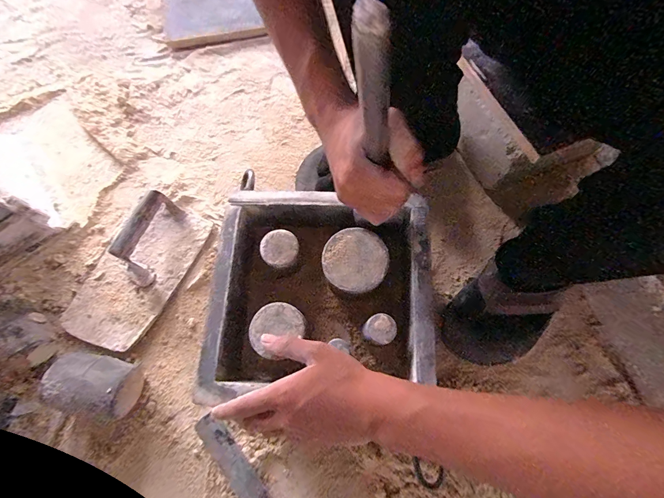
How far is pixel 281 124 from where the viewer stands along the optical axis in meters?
0.583

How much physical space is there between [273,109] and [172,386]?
481mm

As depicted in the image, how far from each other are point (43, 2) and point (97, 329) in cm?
76.5

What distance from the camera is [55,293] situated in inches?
19.17

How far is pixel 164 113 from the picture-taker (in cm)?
59.8

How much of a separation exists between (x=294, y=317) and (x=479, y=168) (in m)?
0.365

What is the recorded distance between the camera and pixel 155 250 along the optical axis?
0.497m

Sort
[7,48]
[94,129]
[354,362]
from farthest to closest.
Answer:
[7,48] → [94,129] → [354,362]

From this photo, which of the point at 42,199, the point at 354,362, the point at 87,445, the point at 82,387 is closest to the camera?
the point at 354,362

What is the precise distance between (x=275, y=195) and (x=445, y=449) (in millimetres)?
365

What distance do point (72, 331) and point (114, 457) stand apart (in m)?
0.180

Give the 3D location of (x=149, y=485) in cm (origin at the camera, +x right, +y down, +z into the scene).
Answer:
(-23.0, 29.7, 40.8)

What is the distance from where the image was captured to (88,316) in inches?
18.37

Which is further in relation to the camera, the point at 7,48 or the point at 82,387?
the point at 7,48

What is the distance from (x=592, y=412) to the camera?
426 mm

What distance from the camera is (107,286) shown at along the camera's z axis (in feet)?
1.581

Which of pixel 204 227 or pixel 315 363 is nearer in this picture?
pixel 315 363

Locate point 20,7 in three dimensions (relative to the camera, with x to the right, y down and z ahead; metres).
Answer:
(-0.678, -0.526, 0.706)

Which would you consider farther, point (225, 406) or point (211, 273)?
point (211, 273)

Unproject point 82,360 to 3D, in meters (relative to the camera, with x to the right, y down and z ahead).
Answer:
(-0.306, 0.137, 0.399)

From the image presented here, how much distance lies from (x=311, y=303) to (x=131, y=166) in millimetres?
407

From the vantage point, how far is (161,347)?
1.496ft

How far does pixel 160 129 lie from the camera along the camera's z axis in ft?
1.926
